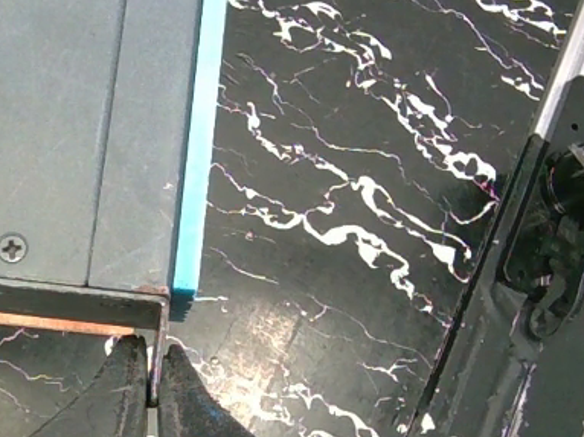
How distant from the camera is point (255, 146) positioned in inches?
19.51

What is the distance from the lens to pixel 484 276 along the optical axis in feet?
1.745

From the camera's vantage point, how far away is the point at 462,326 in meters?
0.514

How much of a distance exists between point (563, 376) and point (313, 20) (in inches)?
13.08

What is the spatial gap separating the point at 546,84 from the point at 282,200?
0.263 metres

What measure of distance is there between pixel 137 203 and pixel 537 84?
54.3 centimetres

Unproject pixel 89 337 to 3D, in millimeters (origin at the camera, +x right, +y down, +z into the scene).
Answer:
(-133, 78, 415)

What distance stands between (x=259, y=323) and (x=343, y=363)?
0.066 metres

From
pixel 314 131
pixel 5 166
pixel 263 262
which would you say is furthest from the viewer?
pixel 314 131

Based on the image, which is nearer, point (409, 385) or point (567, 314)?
point (409, 385)

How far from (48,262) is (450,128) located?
482 millimetres

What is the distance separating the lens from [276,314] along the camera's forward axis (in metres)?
0.465

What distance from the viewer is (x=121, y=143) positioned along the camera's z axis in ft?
0.403

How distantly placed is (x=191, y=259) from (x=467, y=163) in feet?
1.521

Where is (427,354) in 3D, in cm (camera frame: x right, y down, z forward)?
(9.6, 9.9, 49.8)

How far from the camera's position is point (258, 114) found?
0.503 meters

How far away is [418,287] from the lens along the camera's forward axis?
0.511 meters

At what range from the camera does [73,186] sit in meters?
0.118

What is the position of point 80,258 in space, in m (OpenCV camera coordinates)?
(-0.038, 0.007, 0.115)

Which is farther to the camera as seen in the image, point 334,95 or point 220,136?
point 334,95

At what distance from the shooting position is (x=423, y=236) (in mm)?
524

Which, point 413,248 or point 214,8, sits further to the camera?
point 413,248

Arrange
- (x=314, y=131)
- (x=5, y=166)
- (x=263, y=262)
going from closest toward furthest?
(x=5, y=166) < (x=263, y=262) < (x=314, y=131)
